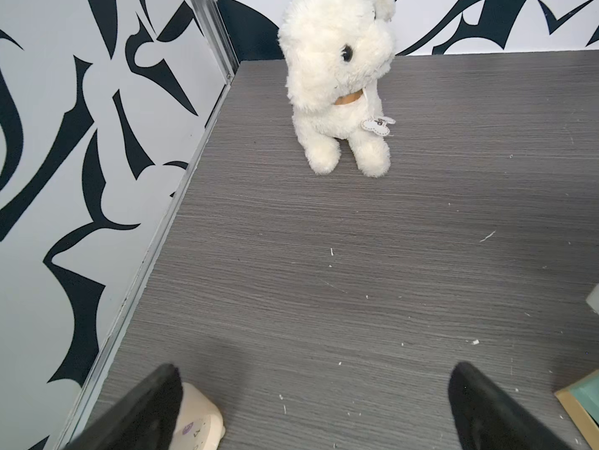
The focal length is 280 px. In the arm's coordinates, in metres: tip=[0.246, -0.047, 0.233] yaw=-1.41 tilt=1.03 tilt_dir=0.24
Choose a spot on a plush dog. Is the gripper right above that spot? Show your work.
Plush dog: pixel (336, 37)
Going straight down, the gripper lands at: (340, 398)
Error right in the image ≈ 0.023 m
Error up in the image ≈ 0.258 m
Image right, in the arm's axes = (cos(yaw), sin(yaw)) = (cos(-1.41), sin(-1.41)) = (0.160, -0.987)
Image up, in the arm's axes = (-sin(yaw), cos(yaw)) = (0.987, 0.160)
Move = error right * image right + error up * image up = 0.023 * (0.160, -0.987) + 0.258 * (0.987, 0.160) = (0.258, 0.019) m
New position = tip + move = (0.246, -0.047) + (0.258, 0.019) = (0.504, -0.028) m
Distance to move = sqrt(0.258^2 + 0.019^2) = 0.259 m
Lined up (within 0.02 m)? 0.259 >= 0.02, so no
